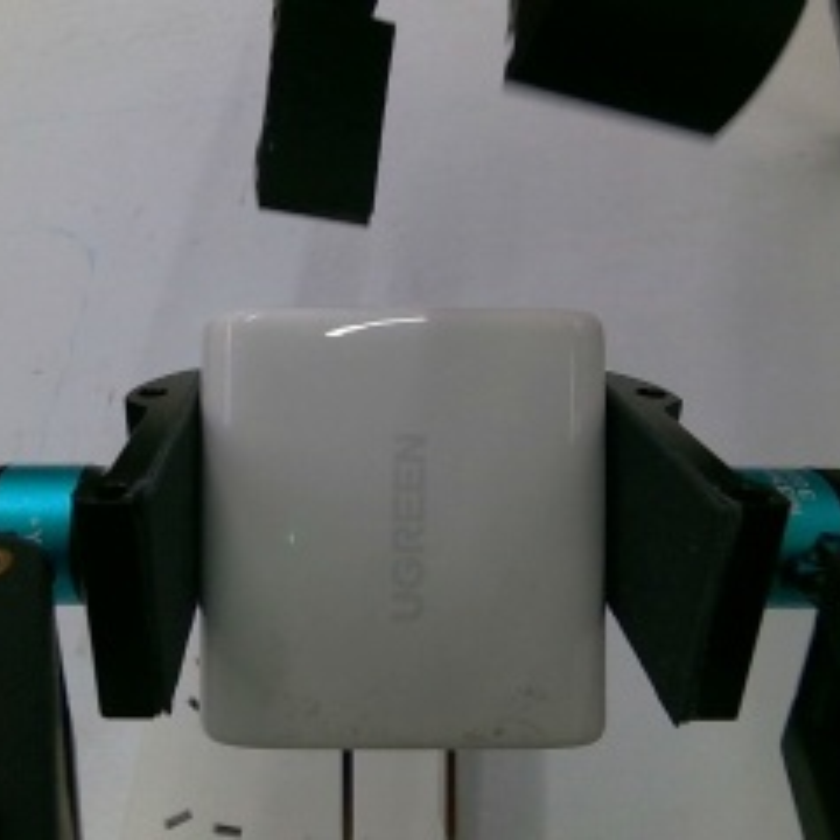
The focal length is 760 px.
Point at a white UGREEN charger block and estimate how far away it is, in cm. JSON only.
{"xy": [404, 425], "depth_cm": 7.7}
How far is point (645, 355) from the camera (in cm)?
26.0
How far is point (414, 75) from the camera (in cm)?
34.4
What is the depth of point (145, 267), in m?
0.33
